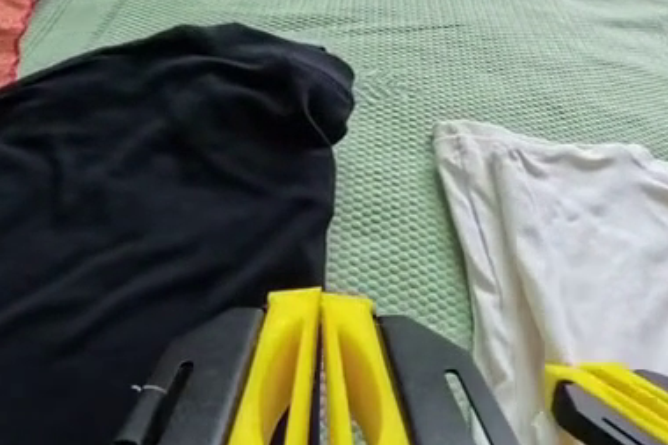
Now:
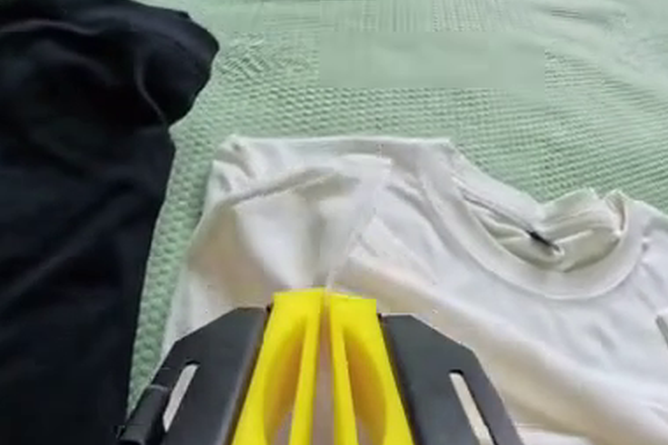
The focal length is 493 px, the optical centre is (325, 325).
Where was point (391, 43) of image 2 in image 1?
[485, 66]
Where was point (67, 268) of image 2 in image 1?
[263, 274]
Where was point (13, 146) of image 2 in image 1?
[193, 169]
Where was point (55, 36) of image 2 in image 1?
[217, 69]
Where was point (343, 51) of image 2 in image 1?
[447, 77]
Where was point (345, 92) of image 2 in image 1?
[456, 114]
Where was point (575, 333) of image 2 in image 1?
out of view
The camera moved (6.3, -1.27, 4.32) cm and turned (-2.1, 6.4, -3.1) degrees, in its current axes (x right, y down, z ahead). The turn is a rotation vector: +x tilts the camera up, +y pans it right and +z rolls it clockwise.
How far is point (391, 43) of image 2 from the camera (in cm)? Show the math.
In image 1: (485, 66)
Lens distortion: too large to triangulate
Depth by eye ≈ 38.6 cm
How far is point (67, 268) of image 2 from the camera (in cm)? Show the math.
In image 1: (263, 274)
Lens distortion: too large to triangulate
Depth by eye ≈ 22.0 cm
